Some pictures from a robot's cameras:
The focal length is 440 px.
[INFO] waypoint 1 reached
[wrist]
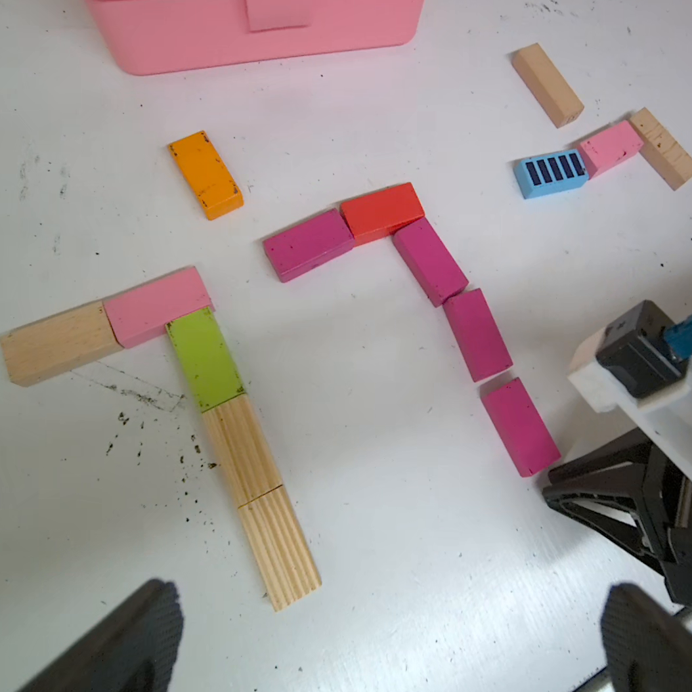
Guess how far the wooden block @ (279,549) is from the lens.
roughly 257 mm
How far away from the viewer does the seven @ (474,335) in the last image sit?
roughly 316 mm
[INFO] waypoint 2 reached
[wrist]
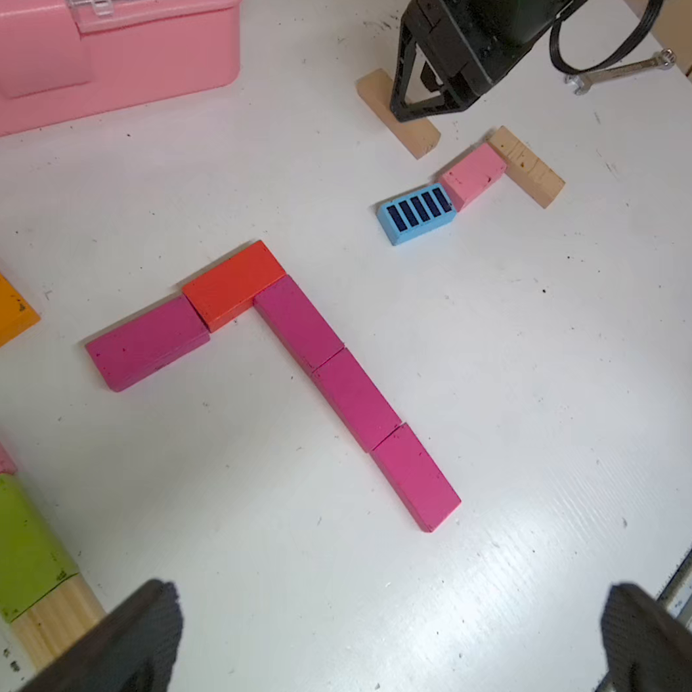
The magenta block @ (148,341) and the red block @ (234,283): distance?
roughly 59 mm
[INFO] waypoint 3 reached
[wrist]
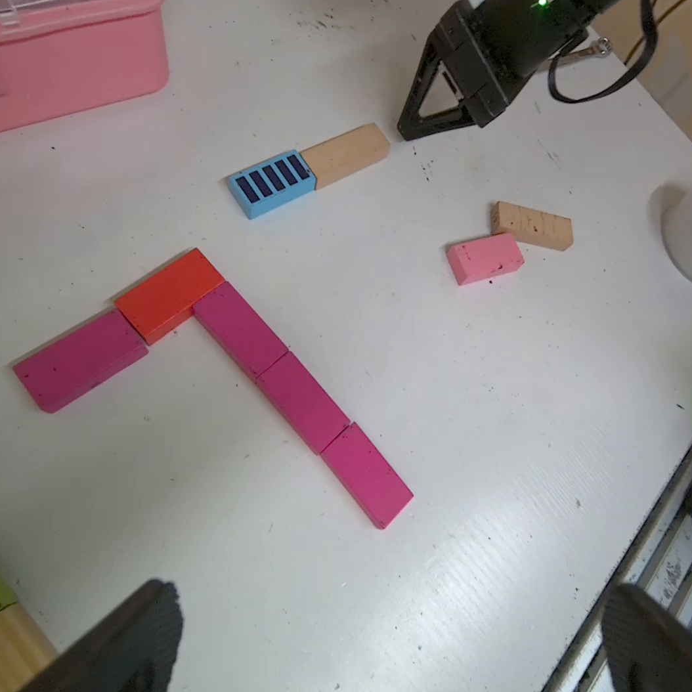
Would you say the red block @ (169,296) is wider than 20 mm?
yes
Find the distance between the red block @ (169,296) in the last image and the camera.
roughly 273 mm
